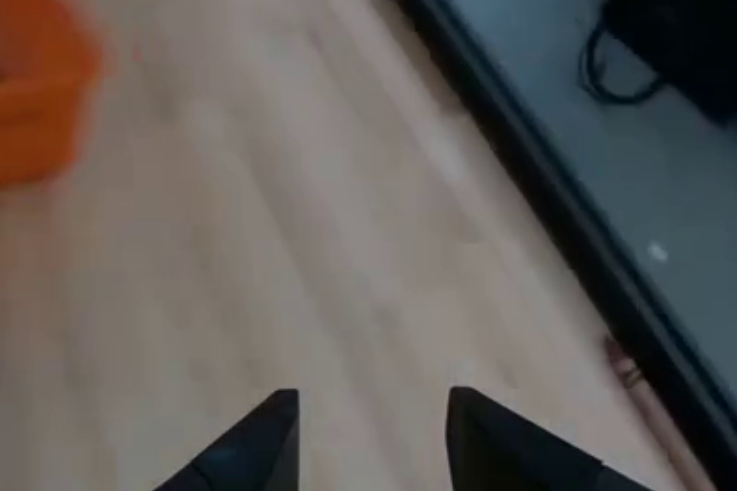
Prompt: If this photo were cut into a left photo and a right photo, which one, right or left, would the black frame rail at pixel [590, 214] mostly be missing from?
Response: left

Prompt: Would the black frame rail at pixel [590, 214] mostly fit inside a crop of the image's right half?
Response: yes

